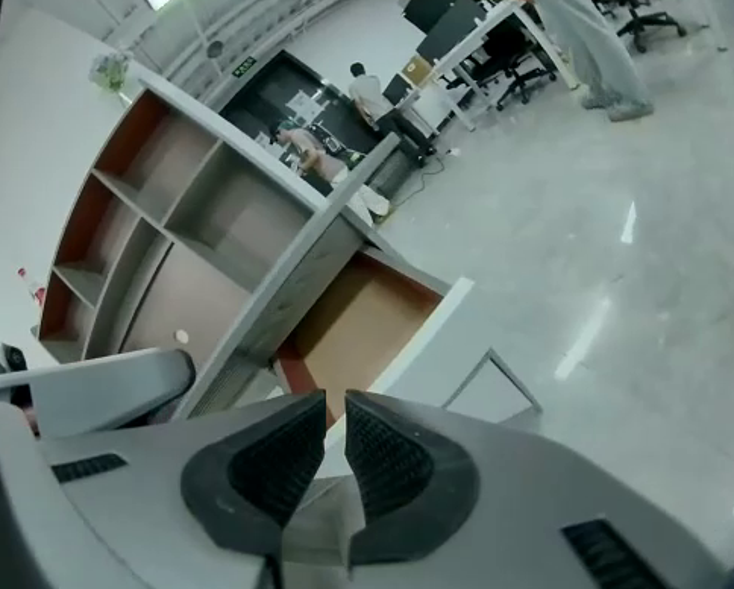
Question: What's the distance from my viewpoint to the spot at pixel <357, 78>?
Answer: About 7 feet from the camera.

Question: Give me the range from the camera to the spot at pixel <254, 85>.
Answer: 7 feet or so.

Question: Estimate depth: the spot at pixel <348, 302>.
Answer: The camera is 1 foot from the spot at pixel <348, 302>.

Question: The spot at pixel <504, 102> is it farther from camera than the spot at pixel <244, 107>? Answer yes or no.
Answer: No

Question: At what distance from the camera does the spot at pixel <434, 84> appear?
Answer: 6 feet from the camera.

